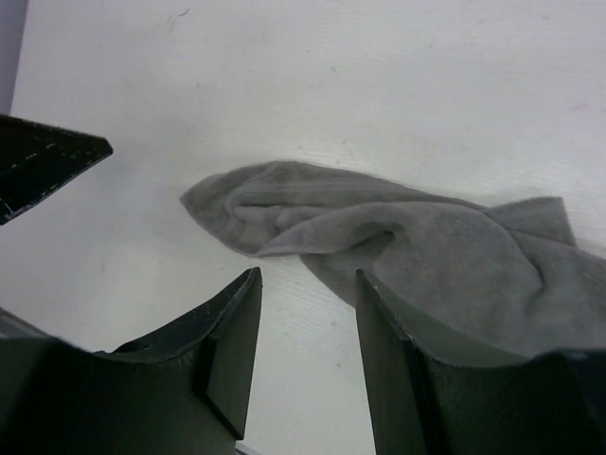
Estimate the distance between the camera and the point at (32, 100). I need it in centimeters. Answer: 53.3cm.
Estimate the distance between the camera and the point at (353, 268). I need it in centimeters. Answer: 30.4cm.
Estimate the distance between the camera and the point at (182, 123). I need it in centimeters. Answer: 41.2cm.
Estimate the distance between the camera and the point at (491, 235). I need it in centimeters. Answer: 23.4cm.
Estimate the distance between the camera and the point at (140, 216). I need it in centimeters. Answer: 43.5cm.
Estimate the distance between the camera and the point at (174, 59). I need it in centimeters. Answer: 42.1cm.
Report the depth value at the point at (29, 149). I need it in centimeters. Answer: 22.8cm.
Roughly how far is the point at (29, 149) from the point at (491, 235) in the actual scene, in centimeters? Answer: 29.3cm.
